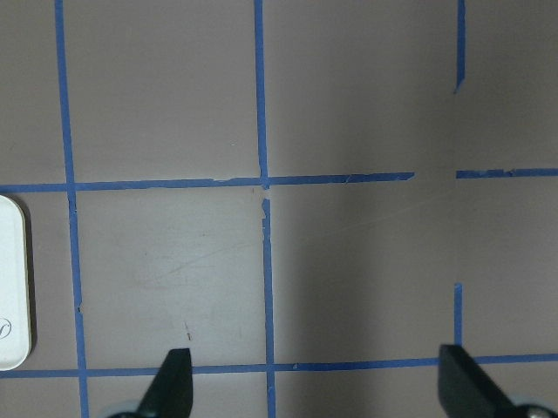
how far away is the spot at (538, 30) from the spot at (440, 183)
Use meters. Just about 0.218 meters.
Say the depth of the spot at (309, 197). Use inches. Its depth is about 19.8 inches.
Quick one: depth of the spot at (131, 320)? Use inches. 20.2 inches.
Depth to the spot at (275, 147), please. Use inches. The depth is 19.6 inches.
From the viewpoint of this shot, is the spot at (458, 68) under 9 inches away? nope
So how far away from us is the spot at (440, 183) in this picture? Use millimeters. Its depth is about 502 millimeters.
